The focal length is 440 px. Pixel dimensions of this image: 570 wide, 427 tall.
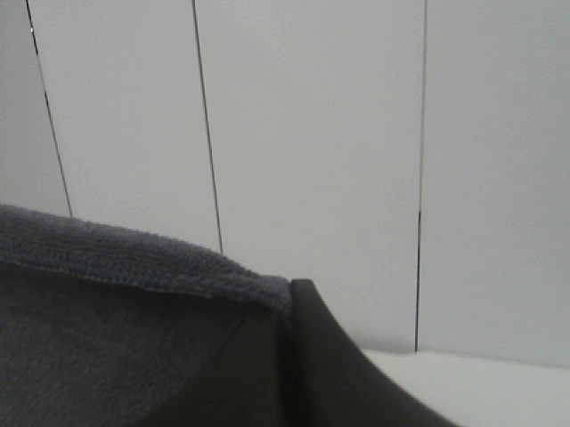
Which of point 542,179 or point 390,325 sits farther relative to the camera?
point 390,325

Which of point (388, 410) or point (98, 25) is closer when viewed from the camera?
point (388, 410)

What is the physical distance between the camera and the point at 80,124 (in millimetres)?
928

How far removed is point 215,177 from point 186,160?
2.70 inches

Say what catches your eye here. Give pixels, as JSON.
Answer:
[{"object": "towel", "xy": [115, 338]}]

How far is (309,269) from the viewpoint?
2.894ft

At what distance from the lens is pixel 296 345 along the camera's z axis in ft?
0.313

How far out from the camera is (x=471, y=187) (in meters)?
0.727

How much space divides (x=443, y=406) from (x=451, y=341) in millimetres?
131

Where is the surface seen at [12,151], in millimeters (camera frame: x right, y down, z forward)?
(-603, -103, 997)

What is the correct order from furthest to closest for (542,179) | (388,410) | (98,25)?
1. (98,25)
2. (542,179)
3. (388,410)

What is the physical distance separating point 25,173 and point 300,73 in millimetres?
681

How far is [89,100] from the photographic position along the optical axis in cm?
90.4

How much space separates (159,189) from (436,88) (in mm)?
567

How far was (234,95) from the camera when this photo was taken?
80.6 cm

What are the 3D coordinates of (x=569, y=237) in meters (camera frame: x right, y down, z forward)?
(0.446, 0.061, 0.706)

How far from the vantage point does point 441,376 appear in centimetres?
81.1

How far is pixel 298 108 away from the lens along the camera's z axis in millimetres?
776
